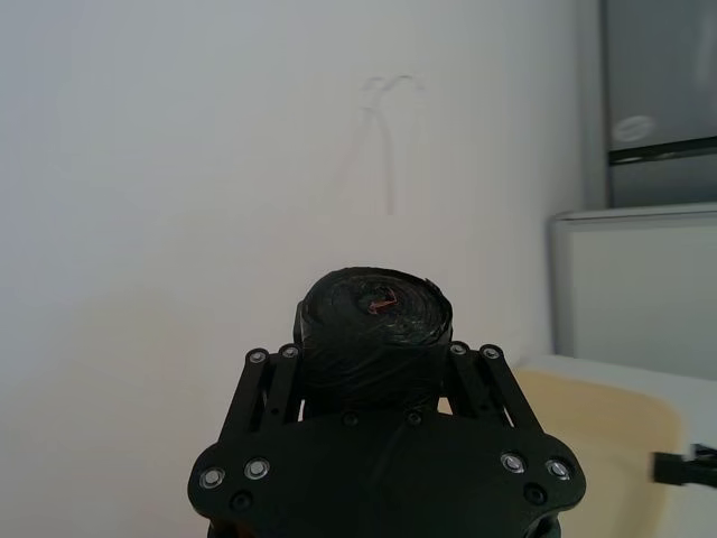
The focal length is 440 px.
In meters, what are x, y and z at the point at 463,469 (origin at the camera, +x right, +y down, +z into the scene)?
(0.024, 0.048, 0.101)

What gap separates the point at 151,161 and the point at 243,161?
0.07 m

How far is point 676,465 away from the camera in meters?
0.26

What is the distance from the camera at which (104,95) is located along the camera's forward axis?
0.26 metres

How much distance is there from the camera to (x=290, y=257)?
1.228ft

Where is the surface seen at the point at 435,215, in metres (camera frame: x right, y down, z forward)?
(0.090, -0.056, 0.534)

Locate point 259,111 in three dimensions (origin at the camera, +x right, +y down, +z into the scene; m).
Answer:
(-0.078, -0.117, 0.341)

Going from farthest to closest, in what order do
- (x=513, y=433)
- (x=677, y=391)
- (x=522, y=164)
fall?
(x=522, y=164) > (x=677, y=391) > (x=513, y=433)

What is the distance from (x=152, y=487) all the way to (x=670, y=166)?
41.20 inches

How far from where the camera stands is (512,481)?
0.324ft

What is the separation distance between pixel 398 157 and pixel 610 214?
0.51m

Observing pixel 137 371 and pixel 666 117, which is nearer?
pixel 137 371

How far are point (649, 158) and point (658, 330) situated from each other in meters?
0.38

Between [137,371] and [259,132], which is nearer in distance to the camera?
[137,371]

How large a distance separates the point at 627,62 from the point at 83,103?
1.01 metres

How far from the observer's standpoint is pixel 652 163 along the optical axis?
3.014ft

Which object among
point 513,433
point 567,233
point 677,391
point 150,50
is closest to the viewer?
point 513,433

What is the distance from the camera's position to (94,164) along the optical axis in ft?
0.85

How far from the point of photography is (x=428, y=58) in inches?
19.80

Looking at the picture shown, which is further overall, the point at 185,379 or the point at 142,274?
the point at 185,379

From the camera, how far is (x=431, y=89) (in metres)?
0.51

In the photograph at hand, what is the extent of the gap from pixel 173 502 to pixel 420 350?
288mm

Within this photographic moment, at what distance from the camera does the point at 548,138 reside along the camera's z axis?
2.622 feet
